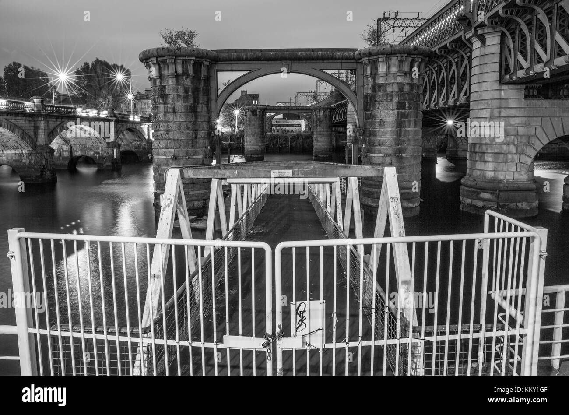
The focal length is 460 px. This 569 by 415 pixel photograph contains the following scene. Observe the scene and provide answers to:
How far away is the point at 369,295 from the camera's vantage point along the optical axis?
22.8ft

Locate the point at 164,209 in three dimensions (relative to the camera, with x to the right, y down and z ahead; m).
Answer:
(-1.63, 0.03, 6.18)

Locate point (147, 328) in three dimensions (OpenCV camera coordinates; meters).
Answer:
(-1.64, 1.46, 5.46)

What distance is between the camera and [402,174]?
18.7 metres

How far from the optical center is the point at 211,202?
9.71m

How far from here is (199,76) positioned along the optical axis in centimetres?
1912

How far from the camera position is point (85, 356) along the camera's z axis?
432 cm

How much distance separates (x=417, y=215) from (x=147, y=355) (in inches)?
650

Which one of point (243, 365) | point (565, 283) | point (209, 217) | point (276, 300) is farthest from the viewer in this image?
point (565, 283)

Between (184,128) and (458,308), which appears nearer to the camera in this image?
(458,308)

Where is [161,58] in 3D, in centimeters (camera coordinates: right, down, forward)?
(-505, -611, 1872)

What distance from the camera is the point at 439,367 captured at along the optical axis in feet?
16.6

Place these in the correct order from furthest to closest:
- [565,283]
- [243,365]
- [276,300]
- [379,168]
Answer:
[565,283] → [379,168] → [243,365] → [276,300]

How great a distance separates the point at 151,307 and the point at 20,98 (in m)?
83.4

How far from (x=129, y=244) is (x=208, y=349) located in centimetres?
1062

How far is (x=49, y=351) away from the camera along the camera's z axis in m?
4.40

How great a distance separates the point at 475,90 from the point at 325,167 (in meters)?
13.7

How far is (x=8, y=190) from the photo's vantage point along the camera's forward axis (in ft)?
105

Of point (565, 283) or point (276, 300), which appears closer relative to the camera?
point (276, 300)

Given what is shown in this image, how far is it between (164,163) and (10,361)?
1290cm

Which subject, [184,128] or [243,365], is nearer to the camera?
[243,365]

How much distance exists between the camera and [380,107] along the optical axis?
1861 centimetres

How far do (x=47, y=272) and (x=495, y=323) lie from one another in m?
11.9
